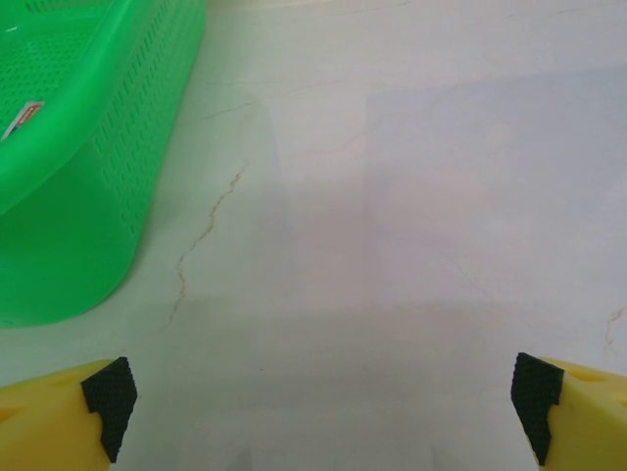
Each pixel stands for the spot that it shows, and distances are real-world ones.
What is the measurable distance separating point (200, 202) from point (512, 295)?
162mm

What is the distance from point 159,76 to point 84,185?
0.367ft

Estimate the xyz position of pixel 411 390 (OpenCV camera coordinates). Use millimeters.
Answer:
(37, 58, 144)

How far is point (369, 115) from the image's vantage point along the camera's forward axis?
0.248 meters

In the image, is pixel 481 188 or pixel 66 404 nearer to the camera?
pixel 66 404

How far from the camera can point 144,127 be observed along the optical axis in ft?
0.638

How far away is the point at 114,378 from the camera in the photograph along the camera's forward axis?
8.7cm

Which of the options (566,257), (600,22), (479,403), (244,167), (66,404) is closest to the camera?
(66,404)

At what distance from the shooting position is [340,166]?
221 millimetres

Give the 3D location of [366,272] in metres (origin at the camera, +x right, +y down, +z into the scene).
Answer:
(0.024, 0.017, 0.177)

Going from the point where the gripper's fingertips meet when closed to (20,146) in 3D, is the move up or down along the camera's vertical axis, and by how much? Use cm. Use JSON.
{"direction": "up", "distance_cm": 5.7}

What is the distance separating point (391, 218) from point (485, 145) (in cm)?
7.9

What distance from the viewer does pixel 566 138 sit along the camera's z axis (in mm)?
219

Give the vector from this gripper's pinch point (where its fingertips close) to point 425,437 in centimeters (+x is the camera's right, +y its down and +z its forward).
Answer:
(3.8, 3.6, 4.1)

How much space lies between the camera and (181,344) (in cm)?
16.4

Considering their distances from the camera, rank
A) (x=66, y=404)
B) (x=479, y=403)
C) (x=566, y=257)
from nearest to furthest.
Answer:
1. (x=66, y=404)
2. (x=479, y=403)
3. (x=566, y=257)

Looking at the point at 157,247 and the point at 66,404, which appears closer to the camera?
the point at 66,404

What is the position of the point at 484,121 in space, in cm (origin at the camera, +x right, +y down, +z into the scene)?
(10.4, -7.0, 23.5)

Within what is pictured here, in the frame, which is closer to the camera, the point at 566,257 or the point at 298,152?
the point at 566,257

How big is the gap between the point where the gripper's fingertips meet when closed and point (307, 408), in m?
0.059

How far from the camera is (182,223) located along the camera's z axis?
0.206 metres

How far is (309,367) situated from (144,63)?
16.6cm

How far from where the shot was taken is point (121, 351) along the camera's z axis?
0.164 m

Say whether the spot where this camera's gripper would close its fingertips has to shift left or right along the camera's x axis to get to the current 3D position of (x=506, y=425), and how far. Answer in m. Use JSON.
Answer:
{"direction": "right", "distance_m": 0.066}

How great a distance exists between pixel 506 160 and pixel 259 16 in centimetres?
26.4

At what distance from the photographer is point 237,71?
29.6cm

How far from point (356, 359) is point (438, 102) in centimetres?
17.9
